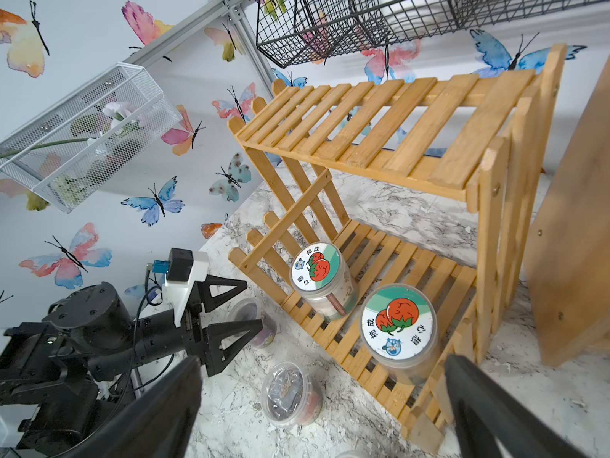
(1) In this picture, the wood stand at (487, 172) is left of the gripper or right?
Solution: Right
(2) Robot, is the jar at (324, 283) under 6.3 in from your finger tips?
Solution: No
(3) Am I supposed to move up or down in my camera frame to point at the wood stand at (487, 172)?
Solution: Up
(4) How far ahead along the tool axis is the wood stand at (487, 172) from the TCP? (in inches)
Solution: 2.3 in
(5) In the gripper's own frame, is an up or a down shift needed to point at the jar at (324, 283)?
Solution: Down
